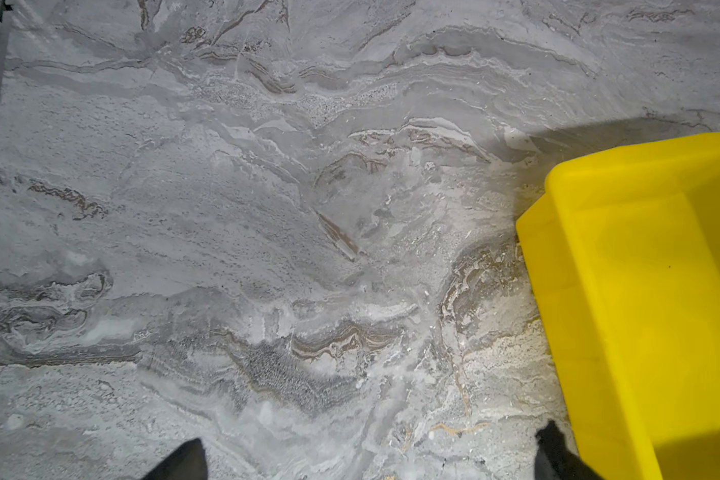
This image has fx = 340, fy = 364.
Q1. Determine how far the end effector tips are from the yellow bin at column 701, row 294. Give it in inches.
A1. 13.0

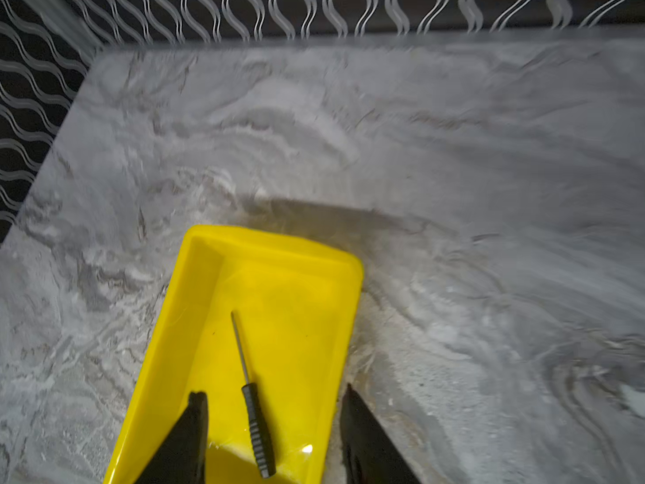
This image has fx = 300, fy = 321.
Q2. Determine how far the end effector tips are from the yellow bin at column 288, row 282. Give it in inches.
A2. 9.4

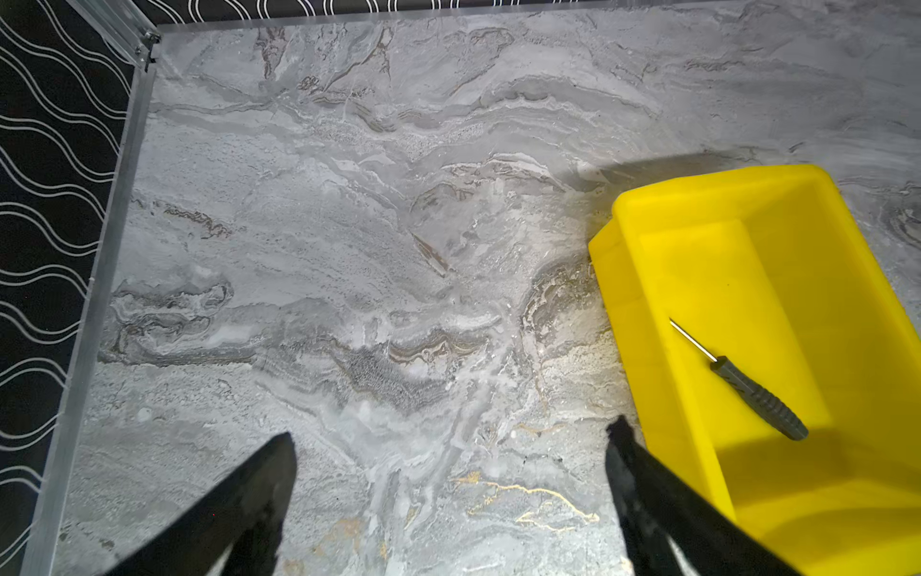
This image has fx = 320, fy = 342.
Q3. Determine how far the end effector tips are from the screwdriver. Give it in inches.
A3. 11.8

